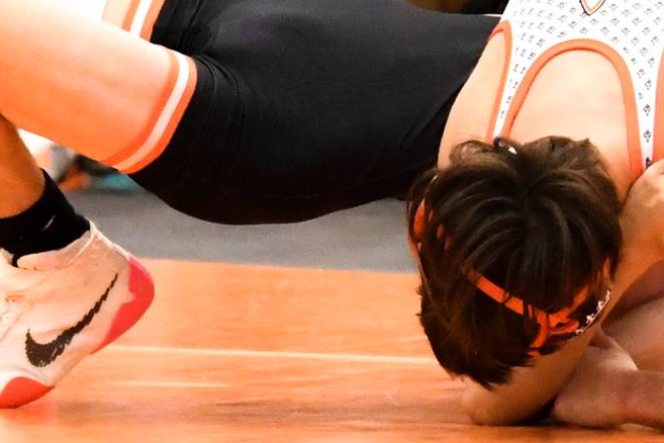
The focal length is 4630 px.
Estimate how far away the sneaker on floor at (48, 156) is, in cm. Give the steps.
Endpoints: (20, 132), (82, 183)
Real size ≈ 18.7 cm
Size in the image = √((82 - 20)² + (183 - 132)²) = 80 px
Distance from the camera = focal length × real size / size in the image = 4630 × 18.7 / 80 = 1082.3 cm
